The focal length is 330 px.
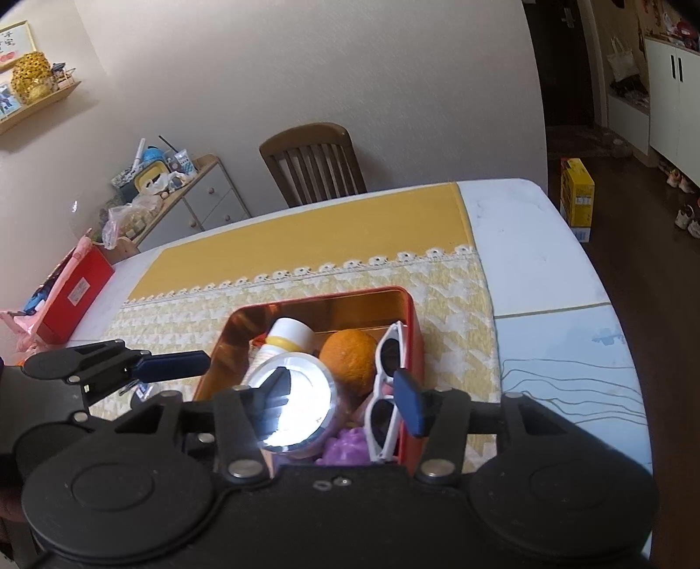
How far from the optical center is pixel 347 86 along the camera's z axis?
3.132 feet

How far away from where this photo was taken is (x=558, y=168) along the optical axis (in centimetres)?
160.5

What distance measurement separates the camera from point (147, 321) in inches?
19.91

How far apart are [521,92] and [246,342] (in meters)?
1.162

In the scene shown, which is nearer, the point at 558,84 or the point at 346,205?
the point at 346,205

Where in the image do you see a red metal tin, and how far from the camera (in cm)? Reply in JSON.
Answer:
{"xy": [416, 333], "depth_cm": 25.3}

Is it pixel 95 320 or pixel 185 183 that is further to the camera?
pixel 185 183

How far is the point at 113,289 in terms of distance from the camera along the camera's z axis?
70.1 cm

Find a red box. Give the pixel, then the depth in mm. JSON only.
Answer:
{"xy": [75, 293], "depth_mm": 664}

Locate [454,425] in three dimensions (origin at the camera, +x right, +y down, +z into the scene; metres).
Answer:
(0.028, 0.032, 0.074)

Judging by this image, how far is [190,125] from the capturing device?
1114 millimetres

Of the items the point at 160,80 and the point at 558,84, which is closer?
the point at 160,80

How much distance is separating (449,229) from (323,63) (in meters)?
0.904

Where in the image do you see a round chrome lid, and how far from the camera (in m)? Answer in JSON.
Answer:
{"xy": [298, 403], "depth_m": 0.210}

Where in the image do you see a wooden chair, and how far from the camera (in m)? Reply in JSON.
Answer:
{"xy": [313, 164], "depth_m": 1.148}

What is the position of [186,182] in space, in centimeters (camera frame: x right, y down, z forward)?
(-59.6, -44.3, 107.8)

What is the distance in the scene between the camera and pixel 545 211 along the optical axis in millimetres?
363

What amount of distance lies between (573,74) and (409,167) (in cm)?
212.8

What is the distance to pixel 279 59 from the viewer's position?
0.903m

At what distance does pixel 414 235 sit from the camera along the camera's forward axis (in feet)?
1.344

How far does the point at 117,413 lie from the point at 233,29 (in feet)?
4.008
